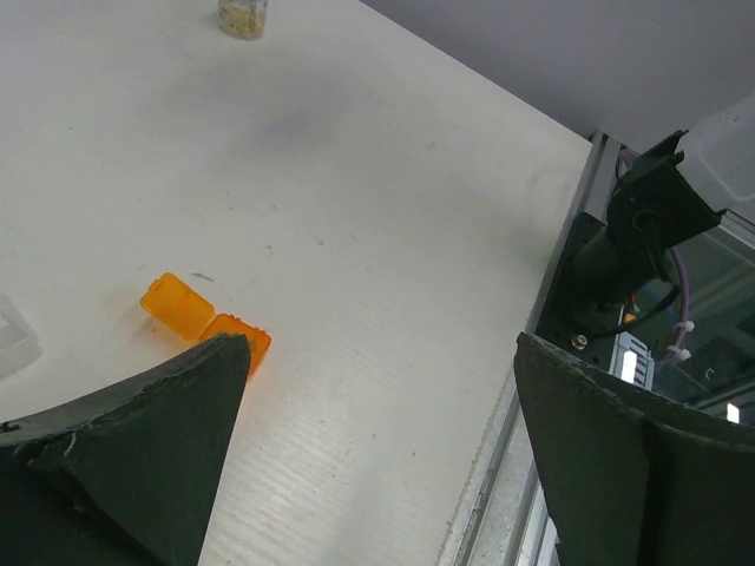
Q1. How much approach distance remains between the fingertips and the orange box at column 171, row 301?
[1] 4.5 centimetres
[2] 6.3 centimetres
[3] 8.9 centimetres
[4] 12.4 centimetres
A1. 3

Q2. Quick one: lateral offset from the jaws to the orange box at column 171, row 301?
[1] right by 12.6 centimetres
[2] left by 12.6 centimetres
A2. 2

